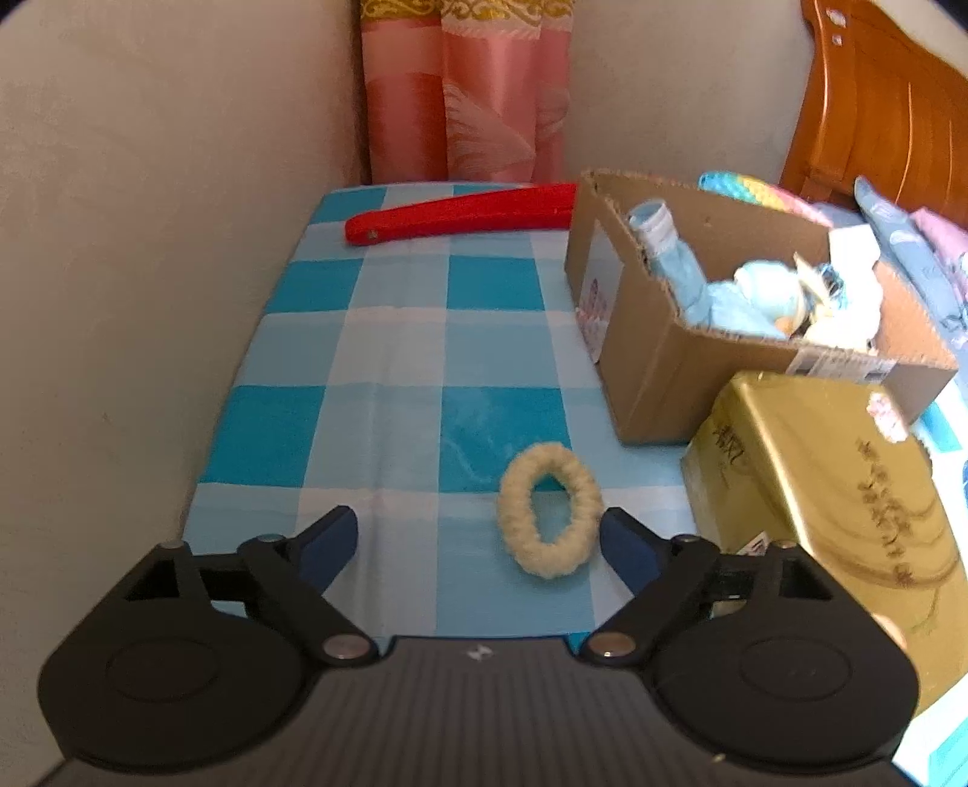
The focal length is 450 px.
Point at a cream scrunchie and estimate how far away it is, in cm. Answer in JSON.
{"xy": [559, 559], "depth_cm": 14.4}
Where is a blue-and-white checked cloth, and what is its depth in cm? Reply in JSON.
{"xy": [401, 370], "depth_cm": 21.5}
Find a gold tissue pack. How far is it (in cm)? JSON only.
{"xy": [818, 463], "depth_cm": 11.2}
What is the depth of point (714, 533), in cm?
14.6
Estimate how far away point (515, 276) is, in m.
0.27
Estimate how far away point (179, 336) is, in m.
0.16
